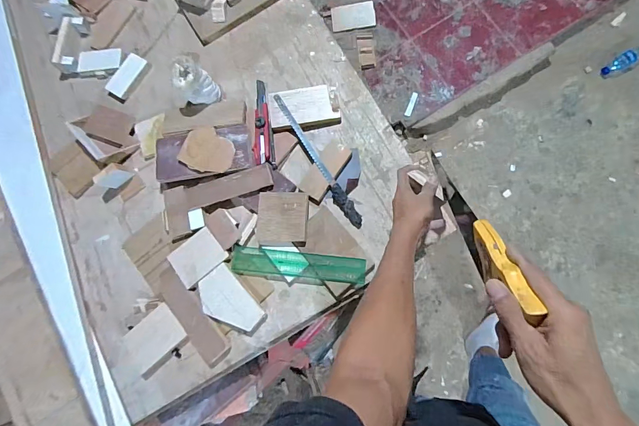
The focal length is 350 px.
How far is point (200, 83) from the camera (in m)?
0.694
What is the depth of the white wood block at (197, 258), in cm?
68.1
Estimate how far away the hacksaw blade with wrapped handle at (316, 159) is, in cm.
70.8
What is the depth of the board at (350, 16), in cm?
144.4
